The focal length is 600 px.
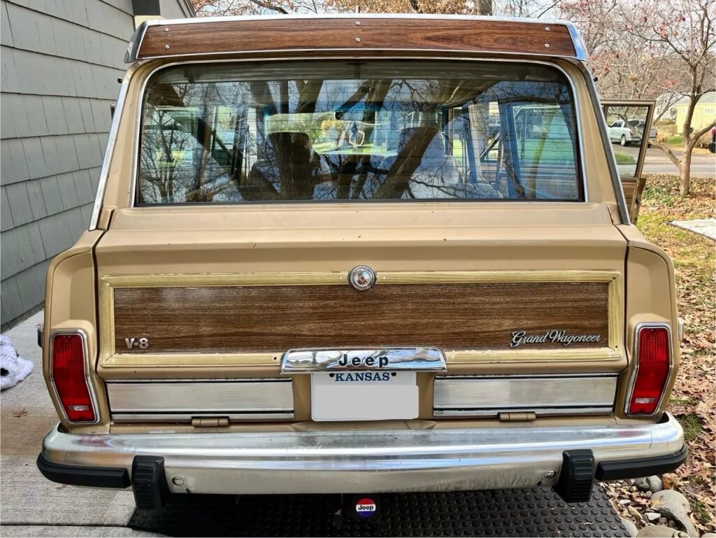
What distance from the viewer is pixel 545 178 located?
2.44 meters

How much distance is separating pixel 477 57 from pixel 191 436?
5.91 feet

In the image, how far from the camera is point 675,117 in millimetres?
29188

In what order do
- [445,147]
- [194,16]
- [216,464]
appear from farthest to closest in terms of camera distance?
1. [194,16]
2. [445,147]
3. [216,464]

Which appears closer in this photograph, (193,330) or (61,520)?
(193,330)

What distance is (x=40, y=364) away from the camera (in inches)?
172

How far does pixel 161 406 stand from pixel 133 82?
4.21ft

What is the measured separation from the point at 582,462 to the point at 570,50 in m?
1.54

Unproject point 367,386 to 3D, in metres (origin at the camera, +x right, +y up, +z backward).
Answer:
(0.03, -0.42, -2.13)

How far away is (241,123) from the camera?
2531 mm

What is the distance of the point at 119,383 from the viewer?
212 cm

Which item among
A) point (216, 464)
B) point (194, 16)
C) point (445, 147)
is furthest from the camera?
point (194, 16)

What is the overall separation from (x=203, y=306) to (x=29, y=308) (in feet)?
12.6

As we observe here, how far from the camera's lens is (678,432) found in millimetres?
2193

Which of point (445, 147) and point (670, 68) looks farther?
point (670, 68)

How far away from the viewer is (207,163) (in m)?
2.51

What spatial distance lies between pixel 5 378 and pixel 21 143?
2.06 m

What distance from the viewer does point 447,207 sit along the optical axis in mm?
2275

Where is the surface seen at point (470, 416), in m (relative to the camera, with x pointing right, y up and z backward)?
(0.41, -0.54, -2.18)

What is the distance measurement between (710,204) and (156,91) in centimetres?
1097

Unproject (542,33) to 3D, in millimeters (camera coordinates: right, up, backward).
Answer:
(725, 928, -2369)

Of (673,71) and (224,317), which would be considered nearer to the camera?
(224,317)

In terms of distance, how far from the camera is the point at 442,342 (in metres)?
2.12
